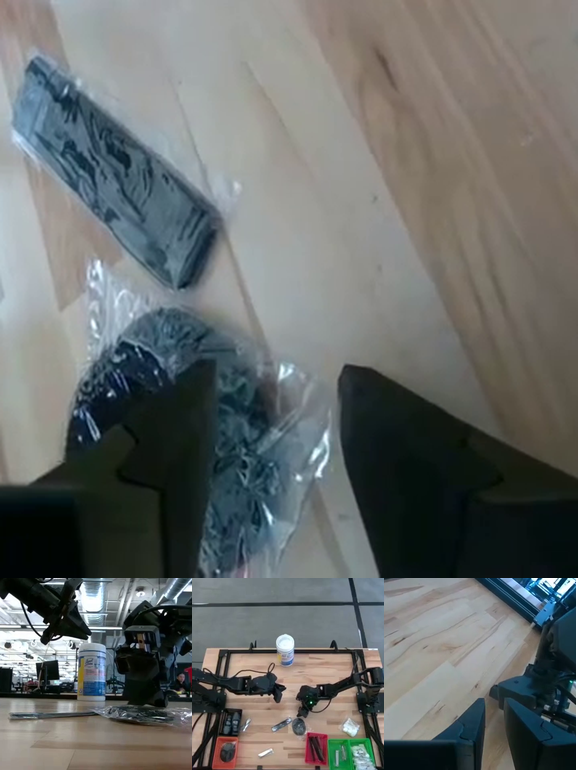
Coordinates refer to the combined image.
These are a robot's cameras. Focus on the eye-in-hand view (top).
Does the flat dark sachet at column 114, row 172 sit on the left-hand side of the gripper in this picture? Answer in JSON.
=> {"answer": true}
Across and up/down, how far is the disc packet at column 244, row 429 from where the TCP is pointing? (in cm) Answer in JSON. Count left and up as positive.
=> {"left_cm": 0.7, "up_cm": -0.6}
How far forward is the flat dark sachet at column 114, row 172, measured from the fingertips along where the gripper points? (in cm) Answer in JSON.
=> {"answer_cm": 3.5}
